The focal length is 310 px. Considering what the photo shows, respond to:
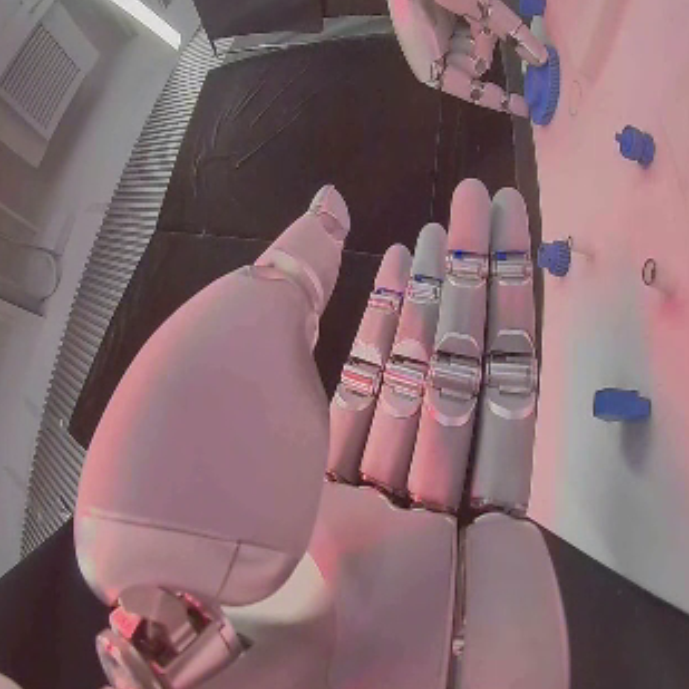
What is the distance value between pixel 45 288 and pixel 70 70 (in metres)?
1.261

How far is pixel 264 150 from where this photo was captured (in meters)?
0.983

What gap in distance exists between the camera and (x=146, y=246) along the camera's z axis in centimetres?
105.9

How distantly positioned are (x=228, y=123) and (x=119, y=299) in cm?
77.0

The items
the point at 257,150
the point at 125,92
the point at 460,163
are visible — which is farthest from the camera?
the point at 125,92

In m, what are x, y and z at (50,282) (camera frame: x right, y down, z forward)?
(-1.602, -0.239, 1.140)

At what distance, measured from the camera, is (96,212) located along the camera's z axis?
122.3 cm

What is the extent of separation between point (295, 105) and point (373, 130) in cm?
34.5

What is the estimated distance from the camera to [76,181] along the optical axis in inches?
49.32

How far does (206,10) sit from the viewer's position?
0.946 meters

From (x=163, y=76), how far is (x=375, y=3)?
1384 mm

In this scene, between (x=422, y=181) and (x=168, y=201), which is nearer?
(x=422, y=181)

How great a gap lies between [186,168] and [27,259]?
3.990ft

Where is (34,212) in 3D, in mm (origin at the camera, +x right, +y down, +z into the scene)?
(-1864, -605, 1136)

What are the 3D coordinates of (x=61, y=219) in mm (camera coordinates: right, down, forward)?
(-1633, -555, 1196)

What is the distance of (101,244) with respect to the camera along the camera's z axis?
1171 mm

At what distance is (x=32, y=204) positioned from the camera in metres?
1.125

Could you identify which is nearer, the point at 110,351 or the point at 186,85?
the point at 110,351

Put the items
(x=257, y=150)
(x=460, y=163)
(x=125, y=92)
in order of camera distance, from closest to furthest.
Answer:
(x=460, y=163) → (x=257, y=150) → (x=125, y=92)

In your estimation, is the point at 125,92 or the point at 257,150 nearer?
the point at 257,150

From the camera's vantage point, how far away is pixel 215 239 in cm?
96.9

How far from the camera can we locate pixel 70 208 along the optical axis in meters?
1.221

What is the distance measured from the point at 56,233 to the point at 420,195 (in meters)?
1.907
